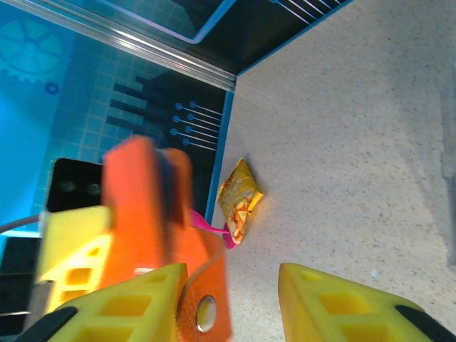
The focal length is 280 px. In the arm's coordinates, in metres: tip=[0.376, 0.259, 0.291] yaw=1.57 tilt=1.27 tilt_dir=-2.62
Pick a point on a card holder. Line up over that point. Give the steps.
Card holder: pixel (153, 221)
Where the gripper would land: right of the picture
Gap right in the picture ~ -0.009 m
Gap up in the picture ~ 0.018 m
Picture right, in the arm's axes = (cos(yaw), sin(yaw)) = (cos(1.57), sin(1.57)) = (0.001, 1.000)
Picture up, in the arm's axes = (-sin(yaw), cos(yaw)) = (-1.000, 0.001)
Move = gap right * picture right + gap up * picture up = -0.009 * (0.001, 1.000) + 0.018 * (-1.000, 0.001) = (-0.018, -0.009) m
Target = tip + move = (0.376, 0.259) + (-0.018, -0.009) = (0.358, 0.250) m
Length of the move = sqrt((-0.018)**2 + (-0.009)**2) = 0.02012 m
Lined up to begin with (within 0.02 m)? 0.02012 >= 0.02, so no
